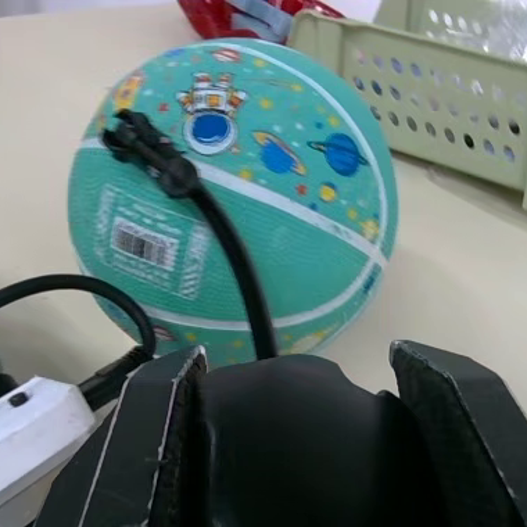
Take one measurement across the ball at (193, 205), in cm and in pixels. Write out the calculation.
Real size: about 15.4 cm
Opposite edges: (70, 223), (394, 177)
Size in pixels = sqrt((394 - 70)^2 + (223 - 177)^2) = 327 px
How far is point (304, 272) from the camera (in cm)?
23.0
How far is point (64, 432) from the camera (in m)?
0.16
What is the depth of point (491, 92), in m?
0.45
